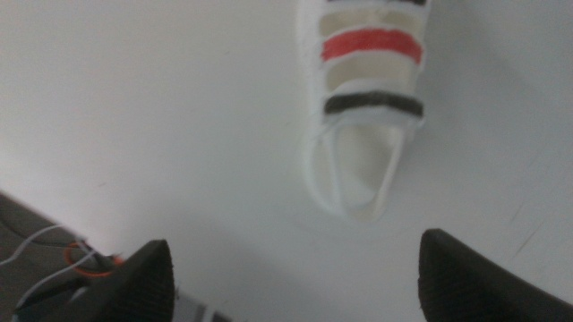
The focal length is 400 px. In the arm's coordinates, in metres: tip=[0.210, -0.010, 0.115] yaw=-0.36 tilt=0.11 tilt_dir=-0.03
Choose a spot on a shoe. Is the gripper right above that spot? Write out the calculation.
Shoe: at (365, 106)
Spot straight below the gripper: (273, 158)
Error right in the image ≈ 0.033 m
Error up in the image ≈ 0.037 m
Image right, in the arm's axes = (cos(yaw), sin(yaw)) = (cos(-0.36), sin(-0.36)) = (0.936, -0.352)
Image up, in the arm's axes = (-sin(yaw), cos(yaw)) = (0.352, 0.936)
Move = error right × image right + error up × image up = 0.033 × (0.936, -0.352) + 0.037 × (0.352, 0.936) = (0.044, 0.023) m
New position = tip + move = (0.210, -0.010) + (0.044, 0.023) = (0.254, 0.013) m
Length of the move = √(0.044² + 0.023²) = 0.050 m
Lined up (within 0.02 m)? 0.050 ≥ 0.02, so no
